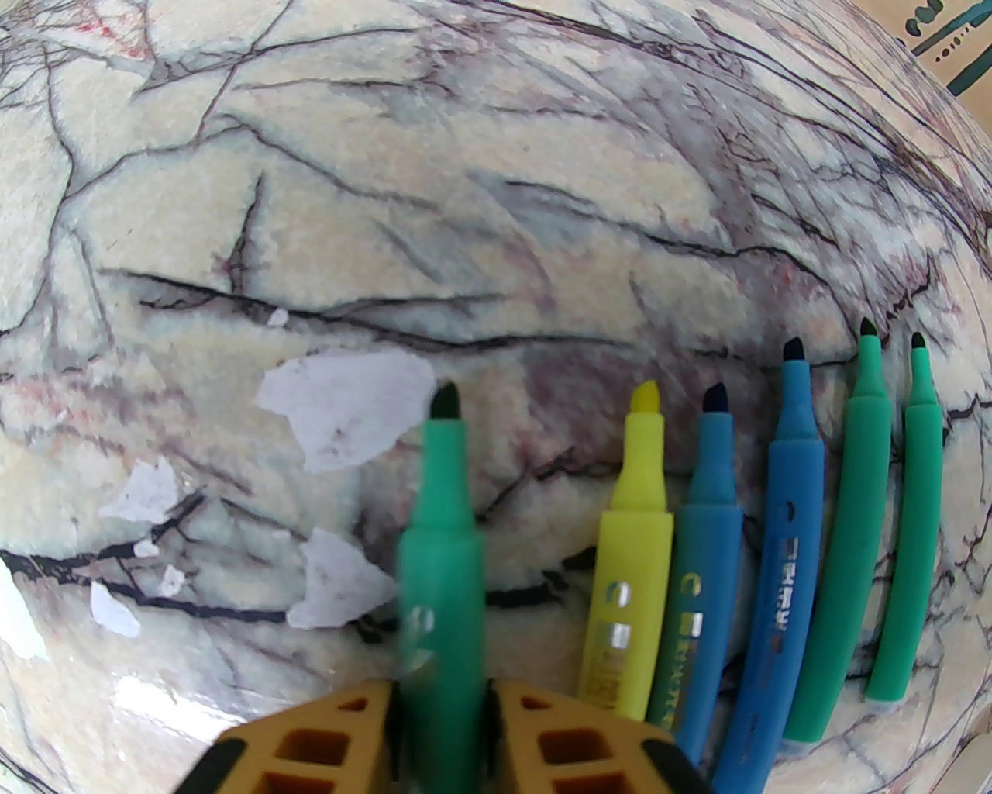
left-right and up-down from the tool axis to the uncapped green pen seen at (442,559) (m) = left by 0.003, up by 0.023
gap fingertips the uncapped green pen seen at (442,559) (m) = 0.024
